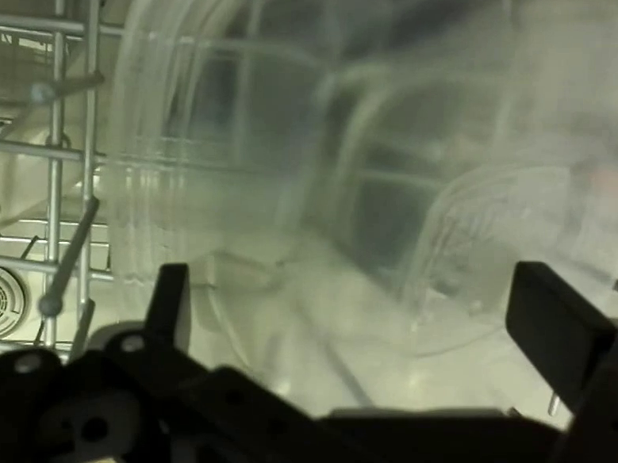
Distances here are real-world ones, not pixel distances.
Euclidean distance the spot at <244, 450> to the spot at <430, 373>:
10.0 centimetres
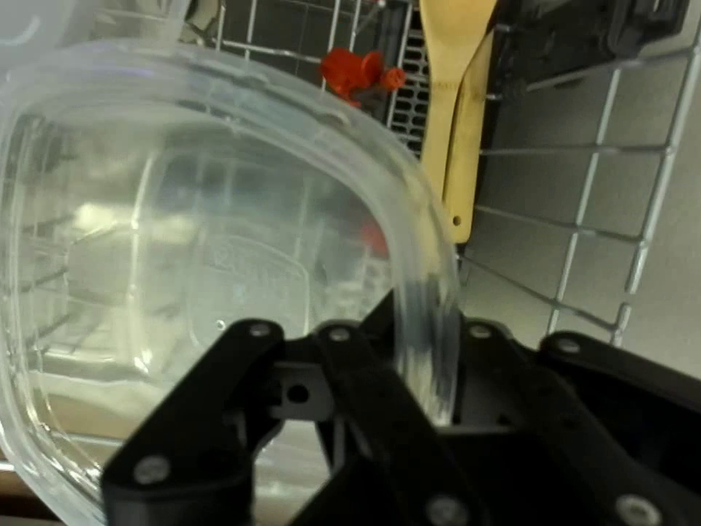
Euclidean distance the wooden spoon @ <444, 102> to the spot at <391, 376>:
31.3 centimetres
